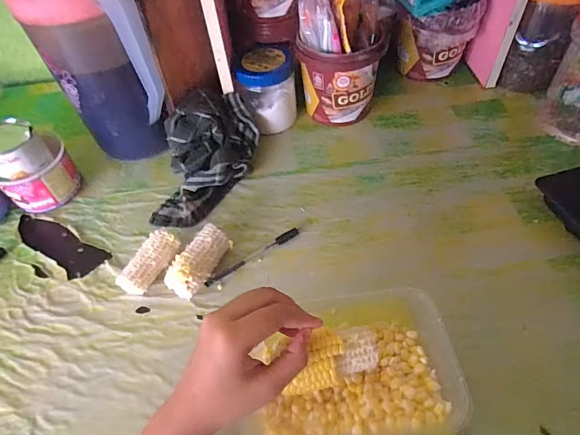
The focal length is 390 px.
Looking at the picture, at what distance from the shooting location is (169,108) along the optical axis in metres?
0.55

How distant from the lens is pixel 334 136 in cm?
61.5

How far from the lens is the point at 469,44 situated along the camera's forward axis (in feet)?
2.20

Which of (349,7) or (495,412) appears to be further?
(349,7)

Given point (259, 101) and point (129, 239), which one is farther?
point (259, 101)

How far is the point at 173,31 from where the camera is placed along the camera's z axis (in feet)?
1.67

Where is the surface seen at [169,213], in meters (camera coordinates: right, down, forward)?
(-0.164, -0.006, 0.529)

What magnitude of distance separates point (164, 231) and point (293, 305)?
236 millimetres

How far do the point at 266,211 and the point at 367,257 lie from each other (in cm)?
14.9

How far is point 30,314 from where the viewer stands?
455mm

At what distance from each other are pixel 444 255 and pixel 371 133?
0.24m

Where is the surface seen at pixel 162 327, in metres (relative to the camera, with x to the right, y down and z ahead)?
(-0.141, 0.122, 0.431)

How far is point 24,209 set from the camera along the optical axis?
1.808 ft

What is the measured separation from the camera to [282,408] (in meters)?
0.33

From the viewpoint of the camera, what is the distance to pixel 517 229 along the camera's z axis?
0.47m

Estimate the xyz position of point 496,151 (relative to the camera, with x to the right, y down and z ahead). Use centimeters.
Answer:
(30.1, -9.6, 56.6)

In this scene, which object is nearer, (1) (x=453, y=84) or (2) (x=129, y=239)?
(2) (x=129, y=239)

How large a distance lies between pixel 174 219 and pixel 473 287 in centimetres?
38.1

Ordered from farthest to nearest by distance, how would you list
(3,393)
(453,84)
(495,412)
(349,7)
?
(453,84), (349,7), (3,393), (495,412)

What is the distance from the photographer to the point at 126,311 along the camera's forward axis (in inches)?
17.58

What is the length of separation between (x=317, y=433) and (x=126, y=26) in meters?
0.45

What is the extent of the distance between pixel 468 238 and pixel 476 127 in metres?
0.23

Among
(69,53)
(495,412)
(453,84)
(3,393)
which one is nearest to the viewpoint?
(495,412)
